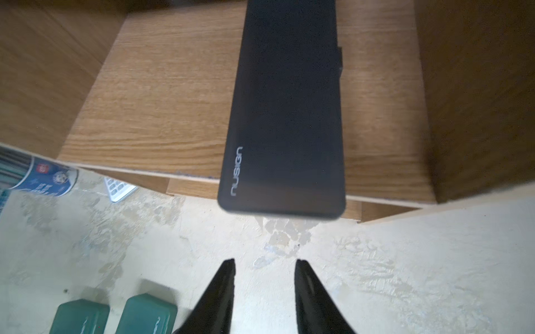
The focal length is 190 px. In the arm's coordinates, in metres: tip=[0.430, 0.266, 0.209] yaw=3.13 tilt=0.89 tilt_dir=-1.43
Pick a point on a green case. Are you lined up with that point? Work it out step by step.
Green case: at (149, 314)
Spot straight below the gripper: (289, 261)
Gap right in the image ≈ -0.193 m
Gap up in the image ≈ -0.065 m
Image right, in the arm's axes = (cos(yaw), sin(yaw)) = (cos(3.13), sin(3.13)) = (-1.000, 0.012)
Image up, in the arm's axes = (-sin(yaw), cos(yaw)) = (-0.012, -1.000)
Move = gap right * image right + gap up * image up = -0.193 * (-1.000, 0.012) + (-0.065) * (-0.012, -1.000) = (0.194, 0.063) m
New position = tip + move = (0.430, 0.266) + (0.194, 0.063) = (0.624, 0.329) m
Length of the move = sqrt(0.194^2 + 0.063^2) = 0.204 m
Lined up (within 0.02 m)? 0.204 >= 0.02, so no
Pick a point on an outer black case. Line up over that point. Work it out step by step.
Outer black case: at (283, 160)
Spot straight below the gripper: (289, 261)
Gap right in the image ≈ 0.011 m, ignoring height (the point only appears left of the landing spot because of the viewpoint)
Gap up in the image ≈ 0.053 m
Image right, in the arm's axes = (cos(yaw), sin(yaw)) = (cos(3.13), sin(3.13)) = (-1.000, 0.012)
Image up, in the arm's axes = (-sin(yaw), cos(yaw)) = (-0.012, -1.000)
Move = gap right * image right + gap up * image up = 0.011 * (-1.000, 0.012) + 0.053 * (-0.012, -1.000) = (-0.012, -0.053) m
New position = tip + move = (0.430, 0.266) + (-0.012, -0.053) = (0.418, 0.213) m
Length of the move = sqrt((-0.012)^2 + (-0.053)^2) = 0.054 m
Lined up before the move (within 0.02 m)? 0.054 >= 0.02, so no
